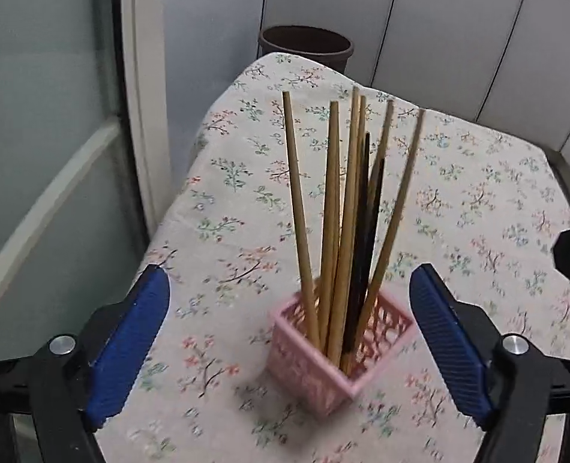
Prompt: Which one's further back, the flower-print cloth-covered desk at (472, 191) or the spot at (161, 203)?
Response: flower-print cloth-covered desk at (472, 191)

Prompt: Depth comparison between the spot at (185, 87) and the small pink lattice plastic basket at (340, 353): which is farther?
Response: spot at (185, 87)

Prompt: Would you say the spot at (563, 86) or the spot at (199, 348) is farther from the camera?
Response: spot at (563, 86)

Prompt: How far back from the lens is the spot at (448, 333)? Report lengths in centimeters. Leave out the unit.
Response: 9.3

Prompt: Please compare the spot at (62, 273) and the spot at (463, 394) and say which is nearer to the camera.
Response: spot at (463, 394)

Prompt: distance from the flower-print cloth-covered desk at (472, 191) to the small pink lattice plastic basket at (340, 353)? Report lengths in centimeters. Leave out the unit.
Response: 37.2

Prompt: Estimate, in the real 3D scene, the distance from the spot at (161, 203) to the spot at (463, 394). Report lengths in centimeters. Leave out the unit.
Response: 40.6

